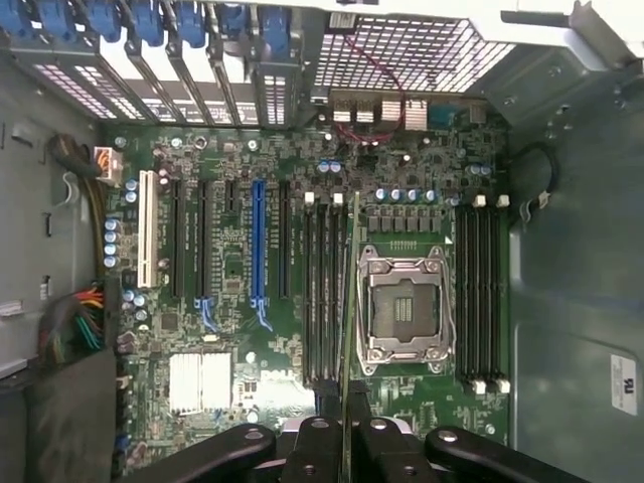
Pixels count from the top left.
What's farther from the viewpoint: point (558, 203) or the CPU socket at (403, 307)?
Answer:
CPU socket at (403, 307)
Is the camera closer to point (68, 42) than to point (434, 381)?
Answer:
yes
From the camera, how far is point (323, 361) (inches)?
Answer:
12.2
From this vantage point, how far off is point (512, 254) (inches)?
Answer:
12.9
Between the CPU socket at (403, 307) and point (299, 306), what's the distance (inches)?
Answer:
3.3
